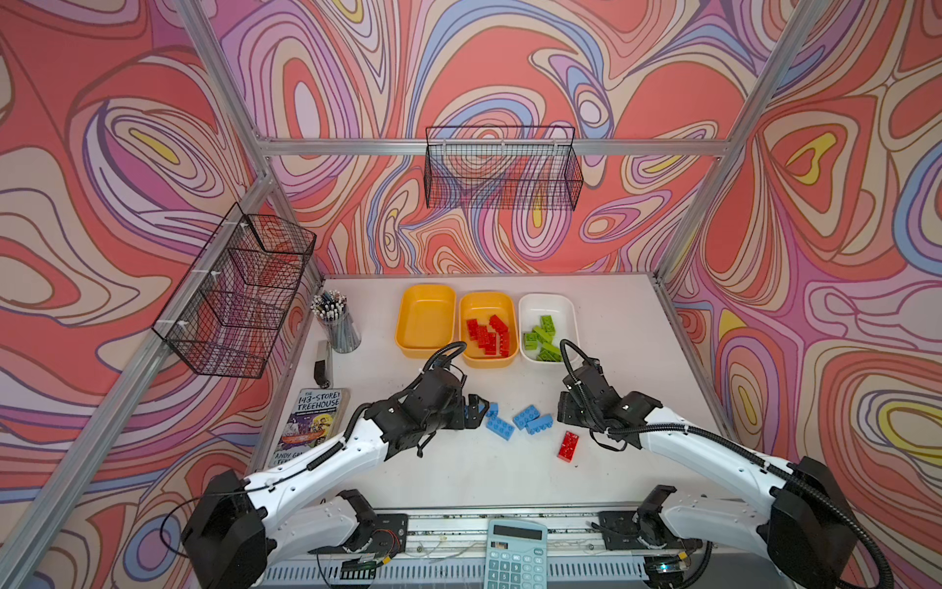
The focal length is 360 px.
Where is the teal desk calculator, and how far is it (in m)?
(516, 548), 0.709 m
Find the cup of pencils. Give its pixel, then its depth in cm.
(330, 308), 91.5 cm
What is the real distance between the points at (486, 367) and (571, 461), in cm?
32.0
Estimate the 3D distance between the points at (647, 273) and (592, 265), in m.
0.20
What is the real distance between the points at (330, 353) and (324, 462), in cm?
60.4
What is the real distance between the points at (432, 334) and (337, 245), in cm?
44.5
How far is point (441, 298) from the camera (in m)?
1.11
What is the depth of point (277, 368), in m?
1.03
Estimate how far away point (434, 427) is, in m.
0.66
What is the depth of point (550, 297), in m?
1.11
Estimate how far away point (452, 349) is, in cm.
61.8
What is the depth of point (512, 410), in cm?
92.9
